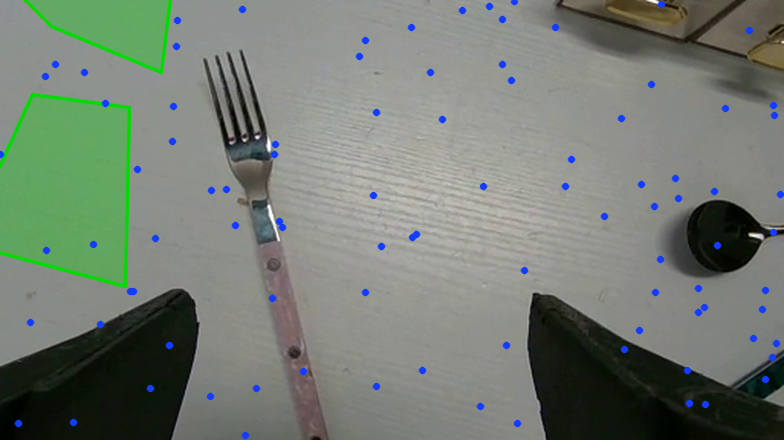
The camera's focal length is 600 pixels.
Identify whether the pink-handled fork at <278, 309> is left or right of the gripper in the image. Left, judging by the image.
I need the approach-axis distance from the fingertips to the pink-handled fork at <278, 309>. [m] Still 0.085 meters.
